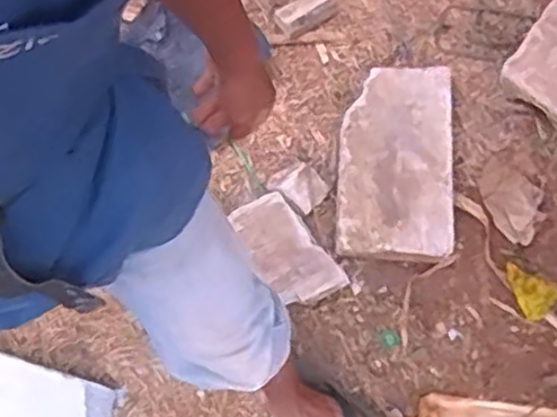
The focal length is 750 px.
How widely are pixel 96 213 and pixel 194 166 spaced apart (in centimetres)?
11.5

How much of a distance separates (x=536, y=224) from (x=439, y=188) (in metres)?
0.17

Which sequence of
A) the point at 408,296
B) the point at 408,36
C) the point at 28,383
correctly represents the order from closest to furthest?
the point at 28,383 → the point at 408,296 → the point at 408,36

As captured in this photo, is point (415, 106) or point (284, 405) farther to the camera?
point (415, 106)

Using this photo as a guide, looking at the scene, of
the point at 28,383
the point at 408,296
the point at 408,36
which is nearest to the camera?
the point at 28,383

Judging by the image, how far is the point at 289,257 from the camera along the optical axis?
4.058ft

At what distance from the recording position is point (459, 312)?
49.90 inches

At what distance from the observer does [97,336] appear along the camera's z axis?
127.4 centimetres

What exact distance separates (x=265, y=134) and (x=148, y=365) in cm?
45.0

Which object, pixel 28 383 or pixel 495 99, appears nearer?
pixel 28 383

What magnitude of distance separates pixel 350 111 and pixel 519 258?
0.37 m

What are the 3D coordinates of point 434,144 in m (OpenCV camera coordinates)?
(0.265, -0.109, 1.292)

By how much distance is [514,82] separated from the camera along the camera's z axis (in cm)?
132.2

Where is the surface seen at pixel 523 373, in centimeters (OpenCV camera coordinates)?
(38.7, 26.0, 123.8)

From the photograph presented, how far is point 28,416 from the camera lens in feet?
3.74

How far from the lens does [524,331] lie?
49.50 inches

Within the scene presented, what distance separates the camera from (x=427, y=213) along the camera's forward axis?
126.7 cm

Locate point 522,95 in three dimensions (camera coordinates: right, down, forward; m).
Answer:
(0.430, -0.201, 1.344)

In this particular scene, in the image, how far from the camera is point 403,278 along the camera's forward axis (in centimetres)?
128.5

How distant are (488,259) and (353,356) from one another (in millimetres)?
280

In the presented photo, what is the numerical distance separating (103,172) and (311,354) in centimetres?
79.3

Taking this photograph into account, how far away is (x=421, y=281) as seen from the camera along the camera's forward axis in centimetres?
128.8

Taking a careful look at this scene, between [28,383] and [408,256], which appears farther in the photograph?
[408,256]
